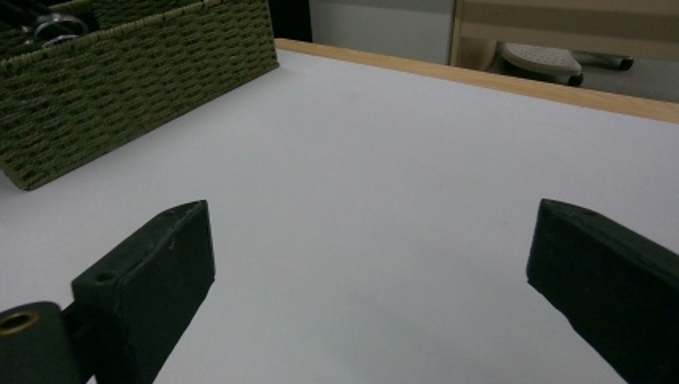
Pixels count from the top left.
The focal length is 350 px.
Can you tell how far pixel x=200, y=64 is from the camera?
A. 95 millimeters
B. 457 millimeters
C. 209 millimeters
B
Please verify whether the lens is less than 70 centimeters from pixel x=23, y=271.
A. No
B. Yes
B
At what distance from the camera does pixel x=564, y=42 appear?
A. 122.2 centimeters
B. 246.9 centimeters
A
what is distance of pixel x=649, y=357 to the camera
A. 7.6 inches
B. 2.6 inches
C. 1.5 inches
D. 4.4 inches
B
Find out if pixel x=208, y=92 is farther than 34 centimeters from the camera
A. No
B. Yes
B
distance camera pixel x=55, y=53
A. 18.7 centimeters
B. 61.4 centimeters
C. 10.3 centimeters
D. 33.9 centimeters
D
